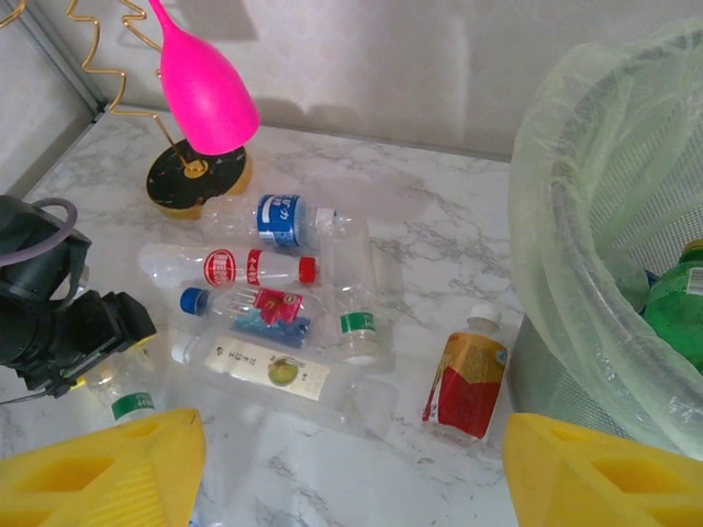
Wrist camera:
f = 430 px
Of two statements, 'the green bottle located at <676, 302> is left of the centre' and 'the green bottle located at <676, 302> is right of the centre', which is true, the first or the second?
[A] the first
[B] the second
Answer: [B]
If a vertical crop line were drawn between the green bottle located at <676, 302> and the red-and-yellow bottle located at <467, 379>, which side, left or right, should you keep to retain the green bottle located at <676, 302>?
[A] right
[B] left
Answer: [A]
